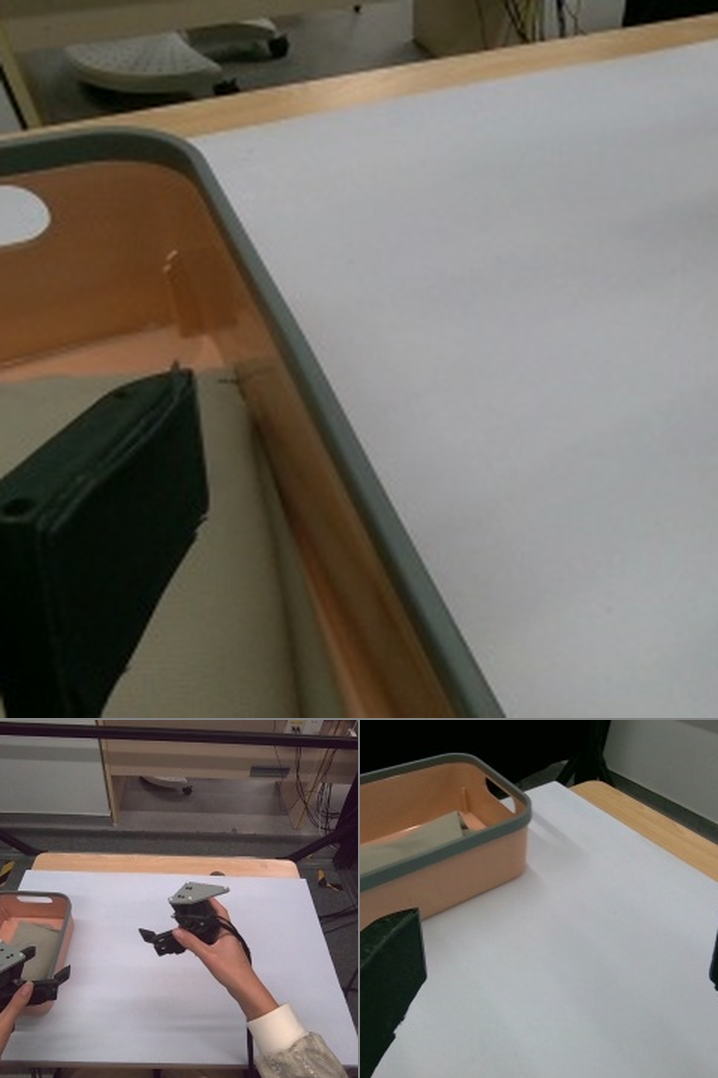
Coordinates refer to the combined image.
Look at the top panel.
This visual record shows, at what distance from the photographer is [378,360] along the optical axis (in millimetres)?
277

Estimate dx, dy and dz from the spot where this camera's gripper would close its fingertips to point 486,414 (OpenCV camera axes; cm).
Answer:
(3.2, 1.4, 14.3)

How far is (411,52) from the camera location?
1998mm

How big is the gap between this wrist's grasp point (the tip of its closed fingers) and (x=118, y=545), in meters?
0.06

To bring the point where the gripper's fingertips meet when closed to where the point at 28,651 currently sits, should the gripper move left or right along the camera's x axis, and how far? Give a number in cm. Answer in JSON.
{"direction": "left", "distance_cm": 5.1}

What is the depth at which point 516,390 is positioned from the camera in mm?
263

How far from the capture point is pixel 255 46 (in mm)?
1983

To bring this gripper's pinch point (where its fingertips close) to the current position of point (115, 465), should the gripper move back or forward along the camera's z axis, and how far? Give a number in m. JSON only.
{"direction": "back", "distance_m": 0.039}

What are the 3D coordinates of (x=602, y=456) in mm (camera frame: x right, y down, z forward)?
(92, 37, 239)

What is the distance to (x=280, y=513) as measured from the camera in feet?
0.68

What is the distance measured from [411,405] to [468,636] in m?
0.09

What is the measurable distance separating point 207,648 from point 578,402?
0.17 m

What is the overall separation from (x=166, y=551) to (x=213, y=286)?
0.563 feet

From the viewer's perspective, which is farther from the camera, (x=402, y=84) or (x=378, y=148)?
(x=402, y=84)

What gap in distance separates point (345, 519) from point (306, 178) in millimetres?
273

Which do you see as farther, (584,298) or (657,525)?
(584,298)

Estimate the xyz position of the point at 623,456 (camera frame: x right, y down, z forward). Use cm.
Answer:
(10.0, 3.7, 23.8)

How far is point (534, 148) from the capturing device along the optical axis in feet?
1.31

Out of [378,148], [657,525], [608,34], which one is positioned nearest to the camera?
[657,525]

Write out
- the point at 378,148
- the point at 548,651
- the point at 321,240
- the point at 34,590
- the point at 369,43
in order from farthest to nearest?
the point at 369,43, the point at 378,148, the point at 321,240, the point at 548,651, the point at 34,590

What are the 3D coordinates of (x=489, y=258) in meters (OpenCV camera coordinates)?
(0.066, -0.051, 0.324)

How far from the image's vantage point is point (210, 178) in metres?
0.21

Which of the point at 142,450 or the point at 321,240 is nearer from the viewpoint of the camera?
the point at 142,450

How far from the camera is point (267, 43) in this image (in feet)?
6.44

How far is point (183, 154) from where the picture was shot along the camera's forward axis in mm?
223

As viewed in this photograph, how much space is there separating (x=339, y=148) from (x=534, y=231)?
0.450 ft

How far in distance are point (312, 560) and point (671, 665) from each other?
0.369 feet
